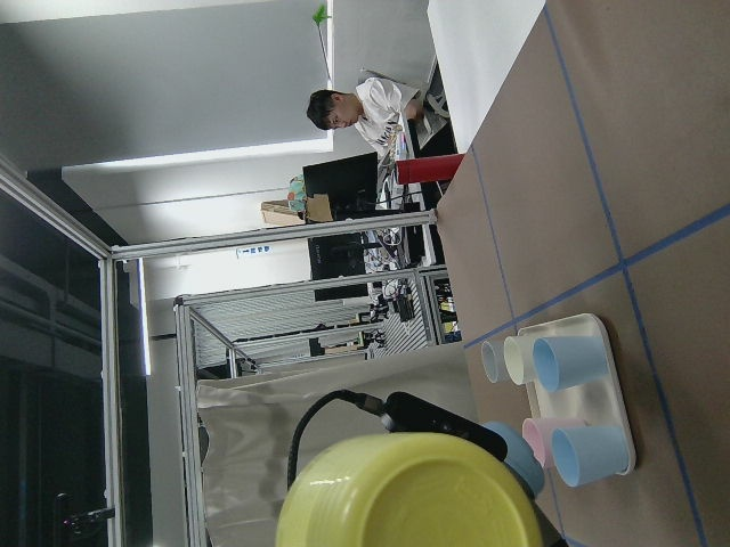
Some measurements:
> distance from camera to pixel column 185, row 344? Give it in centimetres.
200.6 centimetres
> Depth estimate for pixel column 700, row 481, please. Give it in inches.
22.4 inches
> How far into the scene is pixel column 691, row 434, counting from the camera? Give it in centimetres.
57.5 centimetres
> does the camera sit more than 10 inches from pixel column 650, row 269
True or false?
True
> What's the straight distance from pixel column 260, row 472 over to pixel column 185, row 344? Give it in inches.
21.8 inches
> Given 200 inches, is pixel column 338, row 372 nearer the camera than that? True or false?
True
